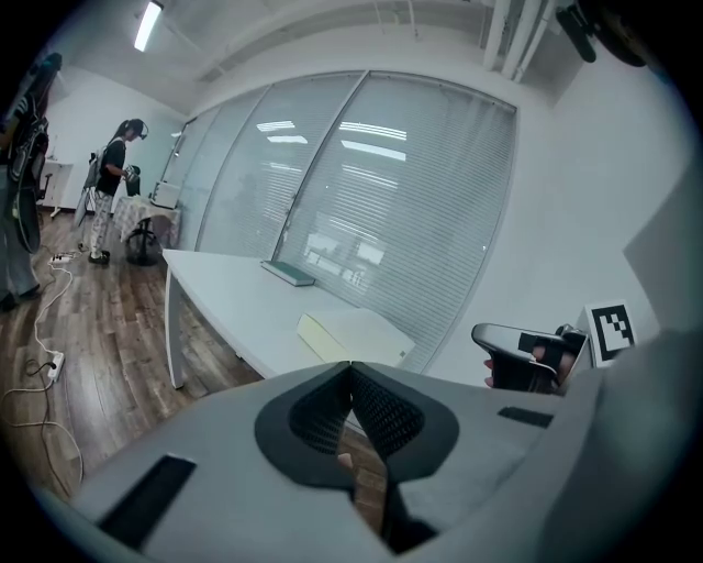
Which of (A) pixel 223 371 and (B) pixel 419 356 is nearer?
(B) pixel 419 356

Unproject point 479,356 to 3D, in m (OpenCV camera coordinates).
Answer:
(0.613, 0.362, 0.641)

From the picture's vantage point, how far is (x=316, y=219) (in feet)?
2.901

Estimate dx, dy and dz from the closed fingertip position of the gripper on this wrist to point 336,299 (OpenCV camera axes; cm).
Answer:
(-8.4, 3.8, 71.9)

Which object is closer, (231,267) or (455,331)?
(231,267)

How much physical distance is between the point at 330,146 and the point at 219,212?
109.0 centimetres

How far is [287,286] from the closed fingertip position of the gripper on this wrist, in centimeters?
65.5

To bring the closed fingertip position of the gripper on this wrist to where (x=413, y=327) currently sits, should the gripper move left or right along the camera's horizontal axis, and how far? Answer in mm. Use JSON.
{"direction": "right", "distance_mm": 291}

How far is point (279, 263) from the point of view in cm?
88.1

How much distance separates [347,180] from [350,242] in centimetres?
34.9

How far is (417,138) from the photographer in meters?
0.699

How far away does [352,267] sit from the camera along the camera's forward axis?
0.840 m

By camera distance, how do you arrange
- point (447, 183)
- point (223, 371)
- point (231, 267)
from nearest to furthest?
point (231, 267), point (447, 183), point (223, 371)

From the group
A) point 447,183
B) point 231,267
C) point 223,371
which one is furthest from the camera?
point 223,371

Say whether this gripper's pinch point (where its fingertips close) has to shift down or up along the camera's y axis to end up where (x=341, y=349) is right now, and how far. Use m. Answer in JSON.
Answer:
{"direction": "down", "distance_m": 0.083}

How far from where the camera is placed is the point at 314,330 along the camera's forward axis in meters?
0.362

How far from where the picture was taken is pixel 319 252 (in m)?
0.890

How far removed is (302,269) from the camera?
3.033 feet

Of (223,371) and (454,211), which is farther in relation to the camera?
(223,371)

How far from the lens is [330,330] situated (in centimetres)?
35.8

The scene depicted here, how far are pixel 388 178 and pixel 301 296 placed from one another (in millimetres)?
716

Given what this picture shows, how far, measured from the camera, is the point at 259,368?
0.263 m

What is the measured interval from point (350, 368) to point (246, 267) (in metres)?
0.767

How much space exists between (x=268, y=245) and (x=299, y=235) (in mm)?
235

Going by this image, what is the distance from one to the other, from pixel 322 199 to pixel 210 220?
3.892ft

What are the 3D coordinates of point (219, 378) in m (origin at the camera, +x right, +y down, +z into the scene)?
(-0.829, 0.610, 0.785)

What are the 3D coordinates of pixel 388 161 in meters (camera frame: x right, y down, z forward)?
(0.193, -0.637, 0.754)
